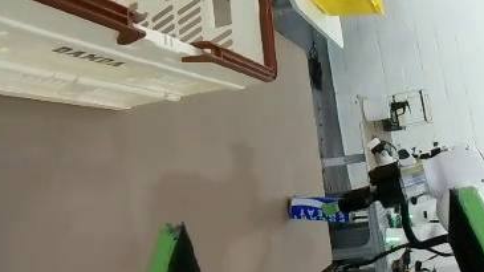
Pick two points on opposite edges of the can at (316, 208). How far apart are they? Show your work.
True span ≈ 10.3 cm
Edge pixels: (289, 206), (338, 210)
Apparent span = √((338 - 289)² + (210 - 206)²) = 49 px
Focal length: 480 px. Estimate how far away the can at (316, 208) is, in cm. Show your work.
Distance = focal length × true span / apparent span = 480 × 10.3 / 49 = 100.9 cm
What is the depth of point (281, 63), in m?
1.139
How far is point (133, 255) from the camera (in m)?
0.517
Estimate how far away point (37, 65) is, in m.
0.327
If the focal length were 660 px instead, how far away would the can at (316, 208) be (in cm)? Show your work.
Distance = focal length × true span / apparent span = 660 × 10.3 / 49 = 138.7 cm
